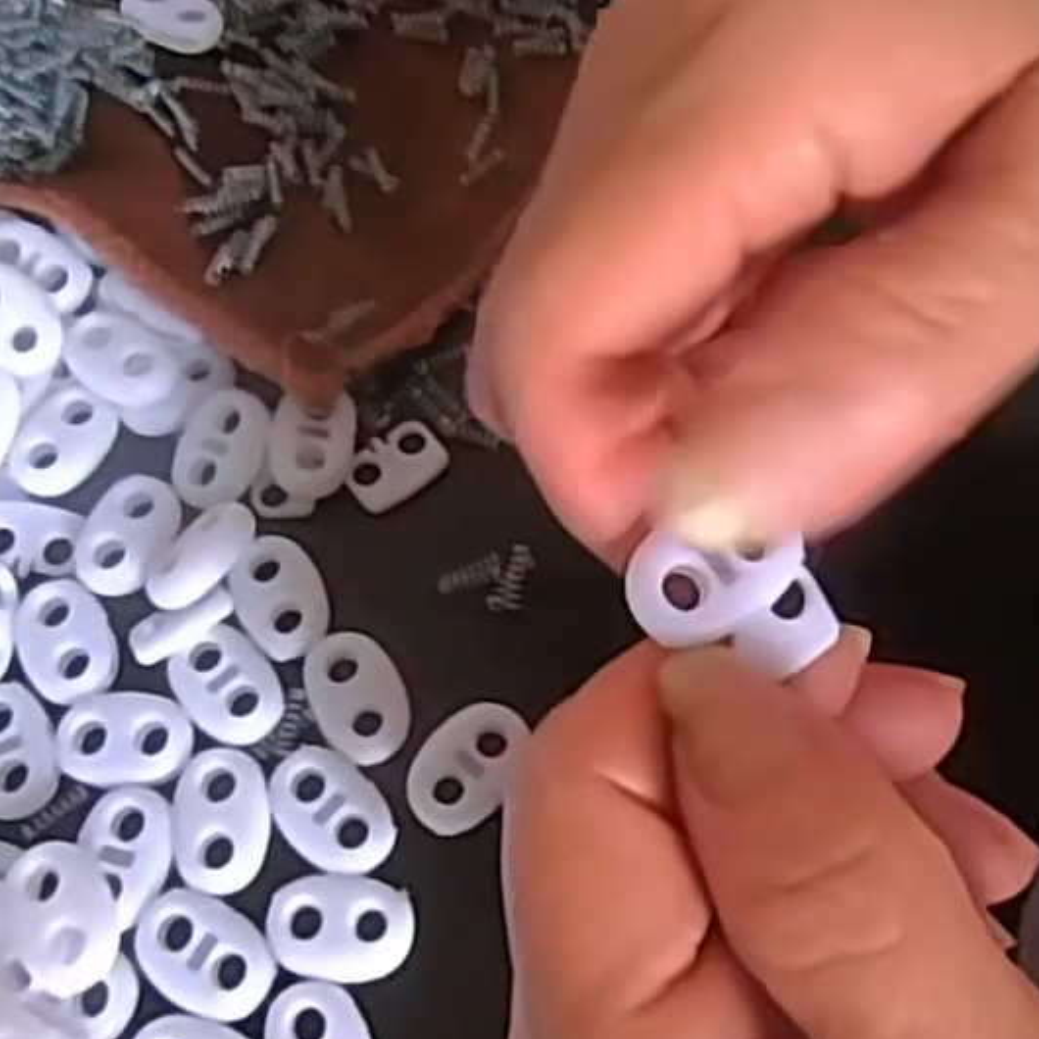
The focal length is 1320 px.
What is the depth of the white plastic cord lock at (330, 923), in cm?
20.4
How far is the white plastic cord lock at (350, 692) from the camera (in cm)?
22.1
